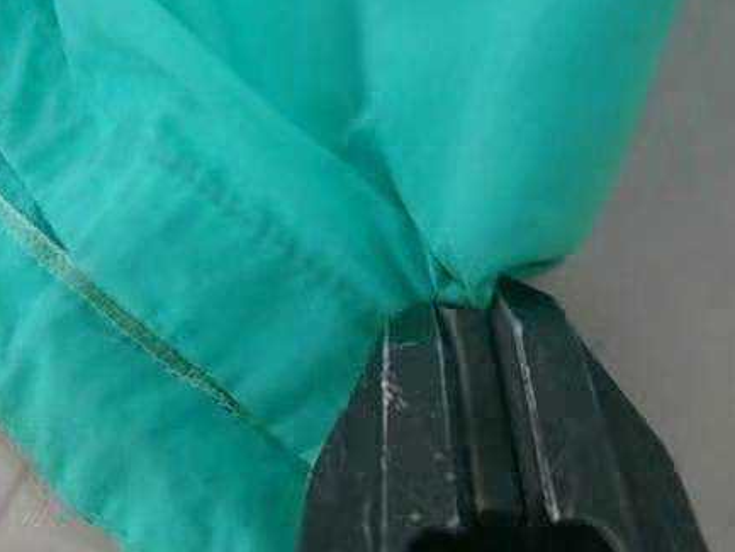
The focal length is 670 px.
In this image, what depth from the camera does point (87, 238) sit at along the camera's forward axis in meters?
0.104

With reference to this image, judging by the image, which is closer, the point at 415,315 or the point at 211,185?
the point at 415,315

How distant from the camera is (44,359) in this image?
0.349ft

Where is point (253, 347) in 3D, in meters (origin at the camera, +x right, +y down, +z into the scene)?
(-0.016, 0.010, 0.096)

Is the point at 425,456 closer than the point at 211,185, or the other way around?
the point at 425,456

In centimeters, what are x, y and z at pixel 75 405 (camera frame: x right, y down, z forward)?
(-4.4, 1.9, 10.3)

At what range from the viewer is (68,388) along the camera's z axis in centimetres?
10.4

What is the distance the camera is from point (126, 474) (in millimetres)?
99

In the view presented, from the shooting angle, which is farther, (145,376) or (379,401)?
(145,376)

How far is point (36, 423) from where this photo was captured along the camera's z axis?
105 millimetres

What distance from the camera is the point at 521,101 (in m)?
0.080

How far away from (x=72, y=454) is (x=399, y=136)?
68 millimetres

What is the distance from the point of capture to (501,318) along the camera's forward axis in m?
0.073

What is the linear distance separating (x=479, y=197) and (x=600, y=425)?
3.2cm

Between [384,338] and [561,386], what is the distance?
0.78 inches

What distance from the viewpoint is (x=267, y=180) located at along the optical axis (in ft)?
0.320

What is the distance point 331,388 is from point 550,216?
37 millimetres

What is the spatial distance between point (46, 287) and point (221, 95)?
4.3cm

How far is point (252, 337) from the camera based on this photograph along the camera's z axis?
96 mm

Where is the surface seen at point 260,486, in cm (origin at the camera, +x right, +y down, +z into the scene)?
(-1.5, 2.9, 9.3)

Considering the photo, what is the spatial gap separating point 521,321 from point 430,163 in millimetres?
27
